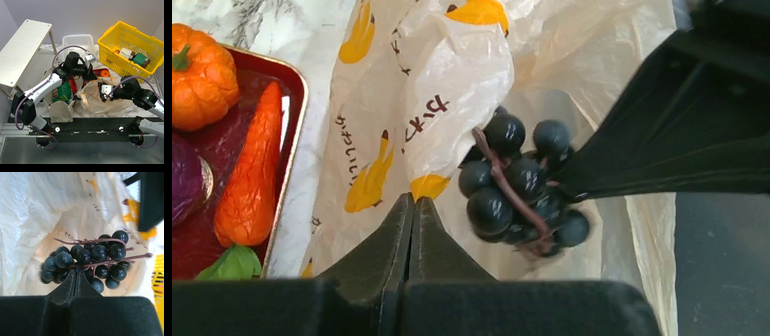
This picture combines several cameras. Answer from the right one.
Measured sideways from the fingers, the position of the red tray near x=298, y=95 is 11.7 centimeters to the left.
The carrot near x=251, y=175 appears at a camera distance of 31.5 centimeters.
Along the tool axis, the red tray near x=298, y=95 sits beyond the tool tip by 19.5 centimeters.
